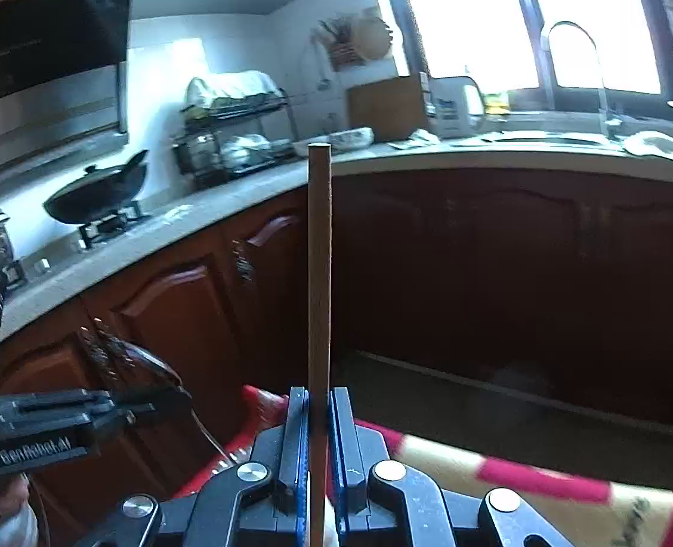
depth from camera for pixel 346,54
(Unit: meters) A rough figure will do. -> 1.43
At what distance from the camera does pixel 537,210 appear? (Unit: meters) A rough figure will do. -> 0.79
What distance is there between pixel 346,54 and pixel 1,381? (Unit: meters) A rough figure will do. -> 1.68
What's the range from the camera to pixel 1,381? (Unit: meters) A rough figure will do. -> 0.49
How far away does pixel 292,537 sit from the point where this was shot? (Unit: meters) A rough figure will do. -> 0.06
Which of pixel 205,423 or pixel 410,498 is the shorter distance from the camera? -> pixel 410,498
